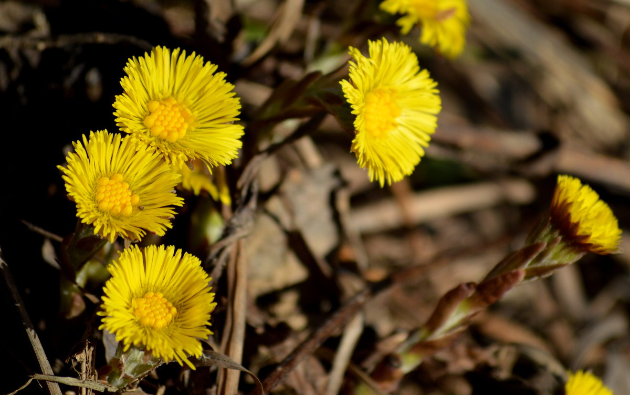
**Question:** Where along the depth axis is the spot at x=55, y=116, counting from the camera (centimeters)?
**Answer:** 14.2

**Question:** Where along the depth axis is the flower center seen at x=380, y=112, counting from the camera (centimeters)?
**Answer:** 12.8

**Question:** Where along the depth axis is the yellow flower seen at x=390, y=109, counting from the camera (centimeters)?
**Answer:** 12.9

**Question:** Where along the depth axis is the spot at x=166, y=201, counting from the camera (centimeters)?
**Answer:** 11.6

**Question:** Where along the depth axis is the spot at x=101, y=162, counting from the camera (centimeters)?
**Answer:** 11.5

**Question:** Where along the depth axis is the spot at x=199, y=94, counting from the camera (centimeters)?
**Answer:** 12.5

